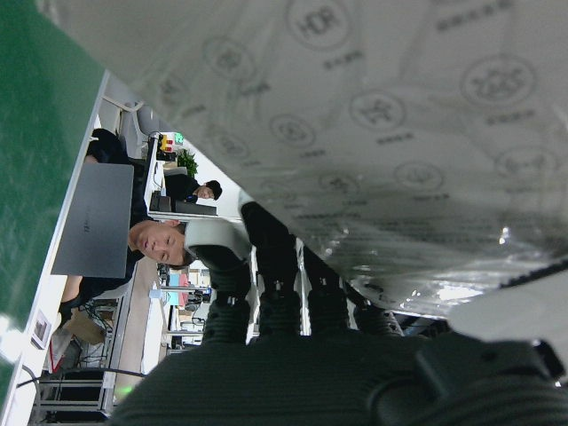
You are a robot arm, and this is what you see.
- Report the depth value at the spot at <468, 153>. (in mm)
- Roughly 85 mm from the viewpoint.
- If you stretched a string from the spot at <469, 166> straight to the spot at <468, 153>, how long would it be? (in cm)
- Somewhere around 0.5 cm.
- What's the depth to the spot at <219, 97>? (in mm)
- Its depth is about 93 mm.
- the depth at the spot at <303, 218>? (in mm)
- Maybe 129 mm.
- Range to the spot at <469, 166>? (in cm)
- Close to 8.9 cm.
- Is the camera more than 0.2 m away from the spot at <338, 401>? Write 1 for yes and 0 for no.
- 0
